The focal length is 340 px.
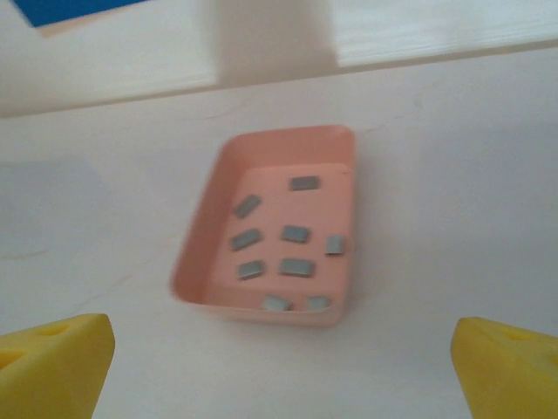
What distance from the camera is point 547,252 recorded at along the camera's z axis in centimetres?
23.9

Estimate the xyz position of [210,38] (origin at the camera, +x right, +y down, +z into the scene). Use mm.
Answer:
(-90, -229, 458)

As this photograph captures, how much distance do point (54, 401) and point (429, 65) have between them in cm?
45.8

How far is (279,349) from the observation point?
0.806 ft

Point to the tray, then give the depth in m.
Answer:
(202, 229), 0.296 m

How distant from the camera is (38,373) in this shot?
6.7 cm

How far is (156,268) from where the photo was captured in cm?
32.1

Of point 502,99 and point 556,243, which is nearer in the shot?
point 556,243

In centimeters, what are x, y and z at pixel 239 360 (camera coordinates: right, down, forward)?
(-2.8, 11.0, 24.8)

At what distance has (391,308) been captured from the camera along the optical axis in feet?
0.797

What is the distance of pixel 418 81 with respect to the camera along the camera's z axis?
1.292ft

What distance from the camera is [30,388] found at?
2.56 inches

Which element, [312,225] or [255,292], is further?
[312,225]

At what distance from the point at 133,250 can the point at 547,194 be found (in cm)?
36.9

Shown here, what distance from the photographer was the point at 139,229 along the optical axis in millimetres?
361

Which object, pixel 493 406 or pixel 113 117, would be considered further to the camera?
pixel 113 117

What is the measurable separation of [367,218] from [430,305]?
88 millimetres

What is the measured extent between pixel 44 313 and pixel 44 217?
0.144 m
